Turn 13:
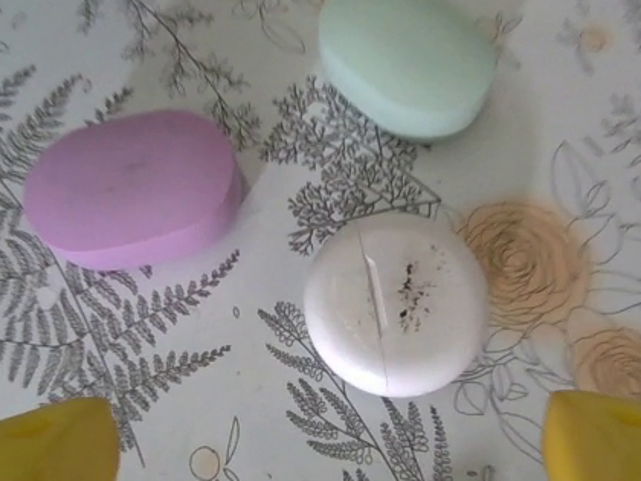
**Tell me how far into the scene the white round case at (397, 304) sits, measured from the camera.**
roughly 15.3 cm

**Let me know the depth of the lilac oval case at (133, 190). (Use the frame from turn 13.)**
roughly 16.0 cm

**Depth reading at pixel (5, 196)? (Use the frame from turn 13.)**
roughly 19.0 cm

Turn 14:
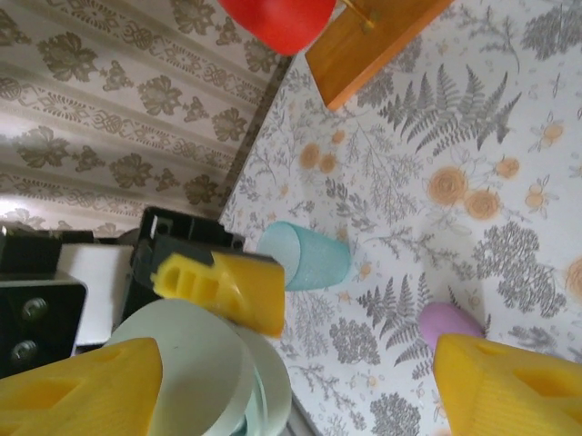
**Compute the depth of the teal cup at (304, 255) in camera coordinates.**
roughly 36.4 cm

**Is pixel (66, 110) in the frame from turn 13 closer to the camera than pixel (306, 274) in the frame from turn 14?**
yes

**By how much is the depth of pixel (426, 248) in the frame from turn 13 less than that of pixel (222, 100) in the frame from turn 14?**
49.2 cm

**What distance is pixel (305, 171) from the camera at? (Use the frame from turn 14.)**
roughly 52.7 cm

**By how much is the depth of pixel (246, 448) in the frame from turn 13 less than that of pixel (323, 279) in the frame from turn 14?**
24.2 cm

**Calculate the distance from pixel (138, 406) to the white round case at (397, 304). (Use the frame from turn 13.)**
roughly 7.7 cm

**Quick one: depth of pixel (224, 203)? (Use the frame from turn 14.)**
roughly 76.2 cm

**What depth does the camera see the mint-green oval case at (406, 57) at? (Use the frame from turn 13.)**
roughly 17.3 cm

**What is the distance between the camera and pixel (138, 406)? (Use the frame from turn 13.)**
roughly 16.7 cm

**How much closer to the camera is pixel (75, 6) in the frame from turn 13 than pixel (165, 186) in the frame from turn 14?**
45.7 cm

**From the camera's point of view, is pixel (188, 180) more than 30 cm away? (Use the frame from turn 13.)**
no

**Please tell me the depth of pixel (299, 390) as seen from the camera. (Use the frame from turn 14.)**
roughly 45.8 cm

